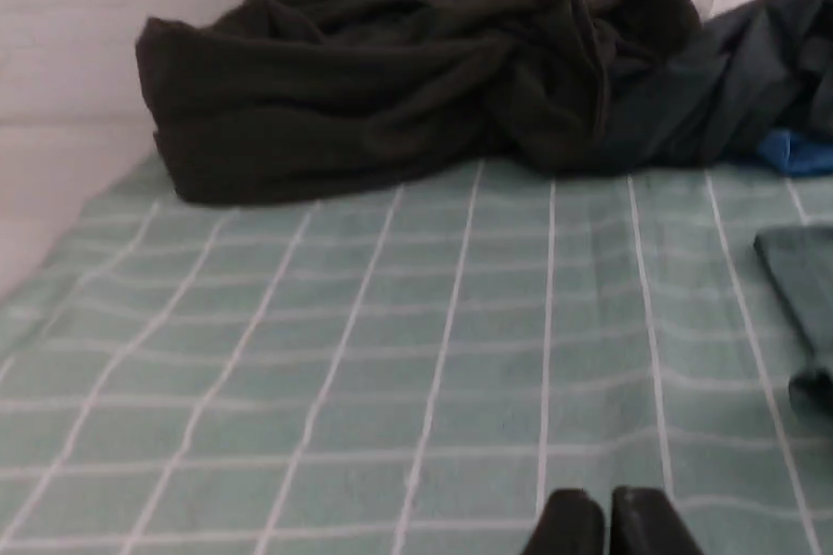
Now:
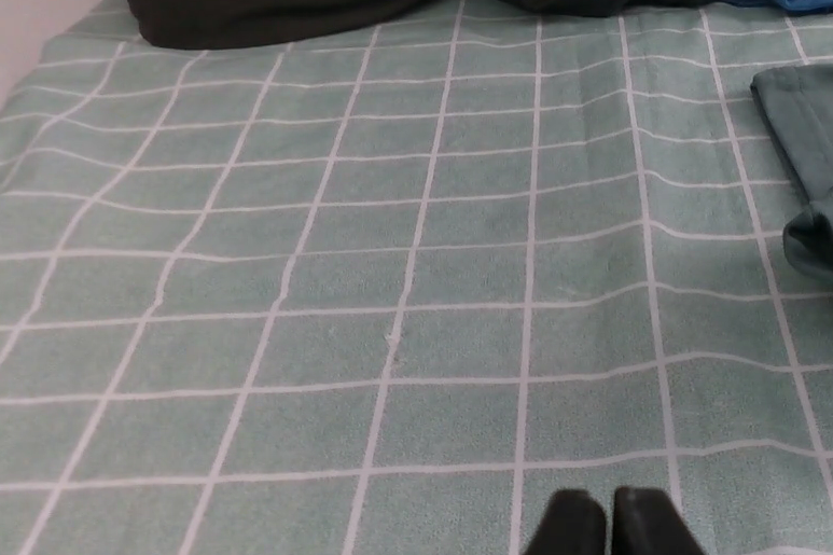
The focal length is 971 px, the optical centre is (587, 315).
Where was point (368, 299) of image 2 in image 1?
[387, 444]
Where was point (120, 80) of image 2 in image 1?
[155, 236]
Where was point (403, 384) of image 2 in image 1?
[420, 527]
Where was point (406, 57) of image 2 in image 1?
[429, 215]
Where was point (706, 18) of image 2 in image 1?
[710, 180]
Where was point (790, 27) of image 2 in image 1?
[790, 188]
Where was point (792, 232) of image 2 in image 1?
[797, 385]
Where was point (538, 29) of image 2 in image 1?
[552, 190]
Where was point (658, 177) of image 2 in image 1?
[667, 328]
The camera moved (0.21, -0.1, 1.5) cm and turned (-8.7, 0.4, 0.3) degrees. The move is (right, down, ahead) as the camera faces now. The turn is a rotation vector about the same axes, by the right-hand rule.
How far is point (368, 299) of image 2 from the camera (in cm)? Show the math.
Same point in image 1: (387, 444)
Lens distortion: small
Corrected for the turn = (387, 444) rotated by (8.7, -0.4, -0.3) degrees = (382, 297)
Shift in x = 382 − 368 = 14 px
Pixels from centre = 382 − 587 = -205 px
Depth = (focal length × move right − pixels from centre × move ahead) ÷ shift = (971 × 0.21 − (-205) × 1.5) ÷ 14 = (203.91 − (-307.5)) ÷ 14 = 511.41 ÷ 14 = 36.5 cm
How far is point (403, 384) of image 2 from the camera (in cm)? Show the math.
Same point in image 1: (420, 527)
Lens distortion: small
Corrected for the turn = (420, 527) rotated by (8.7, -0.4, -0.3) degrees = (417, 377)
Shift in x = 417 − 403 = 14 px
Pixels from centre = 417 − 587 = -170 px
Depth = (focal length × move right − pixels from centre × move ahead) ÷ shift = (971 × 0.21 − (-170) × 1.5) ÷ 14 = (203.91 − (-255)) ÷ 14 = 458.91 ÷ 14 = 32.8 cm
